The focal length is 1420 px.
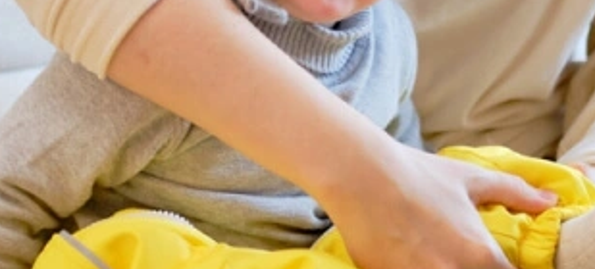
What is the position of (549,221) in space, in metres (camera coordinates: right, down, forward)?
(0.16, 0.06, 0.91)

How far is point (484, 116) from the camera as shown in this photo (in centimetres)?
130

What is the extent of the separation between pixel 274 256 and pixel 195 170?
17cm

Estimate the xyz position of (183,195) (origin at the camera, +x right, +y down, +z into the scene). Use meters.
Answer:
(-0.08, 0.04, 1.03)

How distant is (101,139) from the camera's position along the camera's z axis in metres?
0.98

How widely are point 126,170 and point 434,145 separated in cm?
39

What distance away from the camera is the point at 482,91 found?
1.28m

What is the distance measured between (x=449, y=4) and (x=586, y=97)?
0.17 metres

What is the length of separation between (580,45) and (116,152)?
0.55 m

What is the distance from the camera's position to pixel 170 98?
3.05ft

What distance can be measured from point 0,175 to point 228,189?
0.17 meters

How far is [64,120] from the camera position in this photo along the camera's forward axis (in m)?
0.99

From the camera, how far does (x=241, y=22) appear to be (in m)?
0.93

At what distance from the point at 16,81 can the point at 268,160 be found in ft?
2.19

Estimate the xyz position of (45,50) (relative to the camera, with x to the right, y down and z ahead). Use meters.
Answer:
(-0.28, -0.09, 1.58)

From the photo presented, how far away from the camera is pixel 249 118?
35.6 inches

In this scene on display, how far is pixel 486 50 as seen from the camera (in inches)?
50.9

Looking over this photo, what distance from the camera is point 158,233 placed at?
3.02 ft
